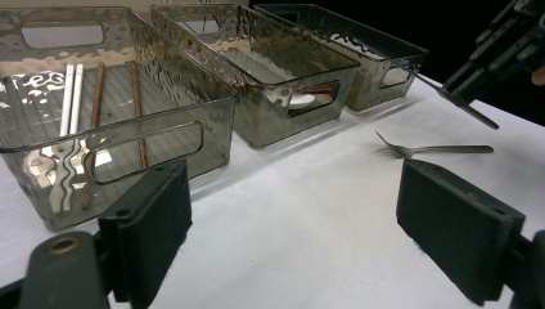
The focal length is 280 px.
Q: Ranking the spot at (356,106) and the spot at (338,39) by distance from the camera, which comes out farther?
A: the spot at (338,39)
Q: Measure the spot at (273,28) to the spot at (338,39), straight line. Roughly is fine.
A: 166 mm
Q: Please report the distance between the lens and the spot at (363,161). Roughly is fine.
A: 316 mm
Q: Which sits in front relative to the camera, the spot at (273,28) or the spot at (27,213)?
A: the spot at (27,213)
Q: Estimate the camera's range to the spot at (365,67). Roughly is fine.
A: 358 mm
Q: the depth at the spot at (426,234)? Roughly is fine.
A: 86 mm
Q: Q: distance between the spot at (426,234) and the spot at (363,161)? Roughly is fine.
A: 237 mm
